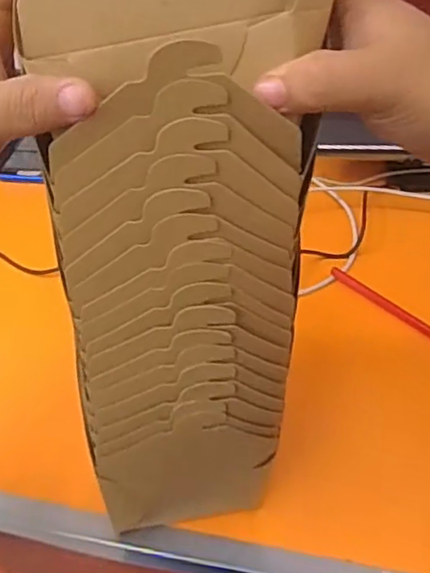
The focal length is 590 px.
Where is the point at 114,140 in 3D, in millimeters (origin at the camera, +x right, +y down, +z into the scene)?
(-36, -53, 208)

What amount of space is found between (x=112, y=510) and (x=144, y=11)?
0.29 m

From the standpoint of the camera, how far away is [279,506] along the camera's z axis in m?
0.49

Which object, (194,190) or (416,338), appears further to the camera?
(416,338)

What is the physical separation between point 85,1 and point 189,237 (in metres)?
0.10

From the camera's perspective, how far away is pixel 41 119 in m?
0.20

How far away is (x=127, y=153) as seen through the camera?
212 millimetres

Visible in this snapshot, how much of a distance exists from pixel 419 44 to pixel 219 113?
3.13 inches

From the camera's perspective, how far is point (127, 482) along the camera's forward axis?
358 mm

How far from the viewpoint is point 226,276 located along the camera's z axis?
25.3 centimetres

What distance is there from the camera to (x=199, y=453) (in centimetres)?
33.3

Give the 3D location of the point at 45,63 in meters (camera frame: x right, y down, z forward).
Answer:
(-0.063, -0.081, 0.203)

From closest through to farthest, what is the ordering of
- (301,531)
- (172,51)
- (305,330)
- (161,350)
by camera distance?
(172,51), (161,350), (301,531), (305,330)

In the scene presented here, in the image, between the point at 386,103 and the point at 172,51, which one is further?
the point at 386,103

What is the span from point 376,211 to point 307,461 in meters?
0.27

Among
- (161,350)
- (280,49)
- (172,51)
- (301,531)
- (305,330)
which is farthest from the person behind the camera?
(305,330)

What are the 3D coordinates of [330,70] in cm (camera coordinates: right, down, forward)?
(4.1, -7.6, 20.0)

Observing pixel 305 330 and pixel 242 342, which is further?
pixel 305 330

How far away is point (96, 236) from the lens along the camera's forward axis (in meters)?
0.24

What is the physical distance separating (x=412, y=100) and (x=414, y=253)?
0.40 meters

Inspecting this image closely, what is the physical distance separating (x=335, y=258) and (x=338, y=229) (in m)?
0.05

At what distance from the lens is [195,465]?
1.124ft

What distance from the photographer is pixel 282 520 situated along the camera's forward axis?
1.611 ft
